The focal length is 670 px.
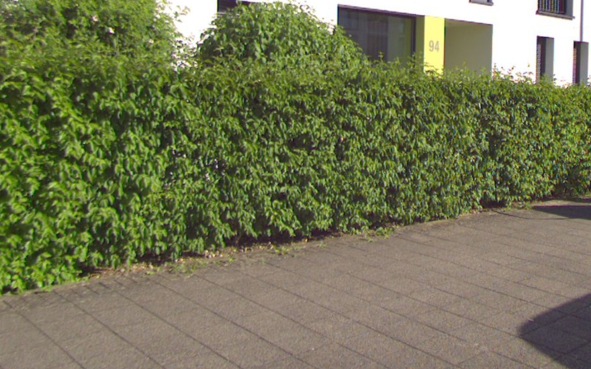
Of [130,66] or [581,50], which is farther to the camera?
[581,50]

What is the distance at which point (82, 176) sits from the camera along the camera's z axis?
4.71 m

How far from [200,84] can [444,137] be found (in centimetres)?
279

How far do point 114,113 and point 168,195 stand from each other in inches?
28.0

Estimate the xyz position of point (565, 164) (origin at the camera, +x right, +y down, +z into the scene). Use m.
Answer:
(3.48, -0.24, 8.38)

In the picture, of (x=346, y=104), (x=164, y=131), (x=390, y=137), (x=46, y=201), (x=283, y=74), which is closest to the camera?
(x=46, y=201)

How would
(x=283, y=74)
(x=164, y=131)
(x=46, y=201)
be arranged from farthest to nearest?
(x=283, y=74), (x=164, y=131), (x=46, y=201)

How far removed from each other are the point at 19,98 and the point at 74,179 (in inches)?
25.0

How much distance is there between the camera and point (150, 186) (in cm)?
489

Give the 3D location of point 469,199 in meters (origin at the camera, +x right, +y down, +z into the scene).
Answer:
(1.93, 0.17, 7.32)

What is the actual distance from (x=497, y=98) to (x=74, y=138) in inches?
181

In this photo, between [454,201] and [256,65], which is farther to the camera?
[454,201]

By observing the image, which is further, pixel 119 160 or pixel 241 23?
pixel 241 23

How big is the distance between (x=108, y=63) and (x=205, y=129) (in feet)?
3.19

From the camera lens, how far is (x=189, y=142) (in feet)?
16.8

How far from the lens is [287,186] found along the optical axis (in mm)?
5810

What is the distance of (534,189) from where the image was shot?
7985 mm

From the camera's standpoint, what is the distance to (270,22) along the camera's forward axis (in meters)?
6.69

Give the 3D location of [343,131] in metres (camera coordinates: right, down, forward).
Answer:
(0.44, -0.45, 5.98)

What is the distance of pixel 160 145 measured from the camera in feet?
16.5

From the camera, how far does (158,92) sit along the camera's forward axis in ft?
16.0

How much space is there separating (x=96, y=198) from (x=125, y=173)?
10.3 inches

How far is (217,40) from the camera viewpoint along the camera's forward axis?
21.6 feet
